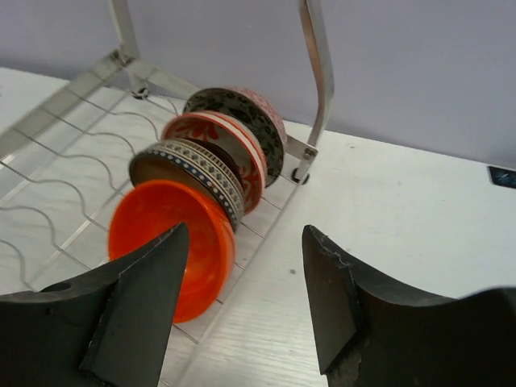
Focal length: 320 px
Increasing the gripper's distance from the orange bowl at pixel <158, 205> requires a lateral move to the right.
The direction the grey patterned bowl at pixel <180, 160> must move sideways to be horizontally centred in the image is right.
